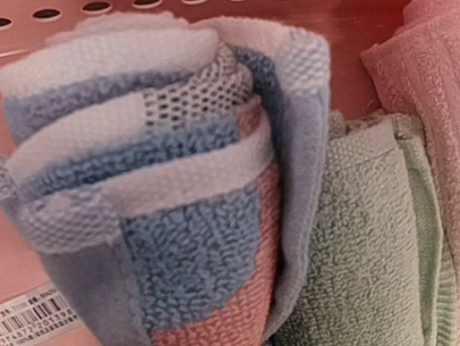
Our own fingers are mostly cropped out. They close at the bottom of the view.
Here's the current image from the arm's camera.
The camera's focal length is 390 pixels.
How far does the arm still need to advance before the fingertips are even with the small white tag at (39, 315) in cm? 1.9
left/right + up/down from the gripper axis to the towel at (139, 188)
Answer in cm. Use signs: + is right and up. (-0.7, 5.7)
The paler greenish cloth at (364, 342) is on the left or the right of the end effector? right
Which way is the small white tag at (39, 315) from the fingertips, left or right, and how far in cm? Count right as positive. -4.9
